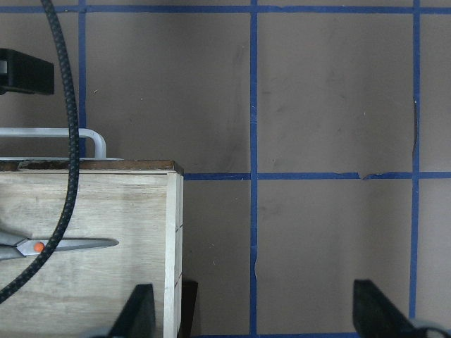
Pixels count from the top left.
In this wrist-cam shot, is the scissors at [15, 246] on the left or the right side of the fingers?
I'm going with left.

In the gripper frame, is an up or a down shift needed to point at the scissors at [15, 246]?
The gripper should go down.

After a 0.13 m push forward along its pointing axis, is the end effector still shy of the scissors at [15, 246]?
yes

